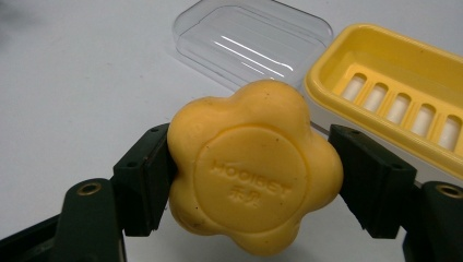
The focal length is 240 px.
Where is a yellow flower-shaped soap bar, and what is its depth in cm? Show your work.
Pixel: (259, 176)
Opposite edges: (202, 99), (291, 243)
Size in the image = sqrt((291 - 202)**2 + (243 - 99)**2) = 169 px
Real size ~ 5.5 cm
Distance = focal length * real size / size in the image = 240 * 5.5 / 169 = 7.8 cm
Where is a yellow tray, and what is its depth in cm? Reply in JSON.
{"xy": [383, 79], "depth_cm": 18.7}
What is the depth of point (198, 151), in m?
0.074
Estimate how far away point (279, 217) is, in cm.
7.5
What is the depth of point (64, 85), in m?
0.202
